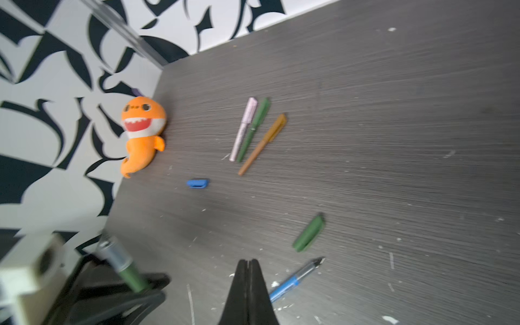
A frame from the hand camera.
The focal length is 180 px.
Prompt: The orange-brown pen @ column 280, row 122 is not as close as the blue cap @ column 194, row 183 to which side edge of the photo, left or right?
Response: left

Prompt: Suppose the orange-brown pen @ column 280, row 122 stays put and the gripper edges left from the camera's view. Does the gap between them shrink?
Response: no

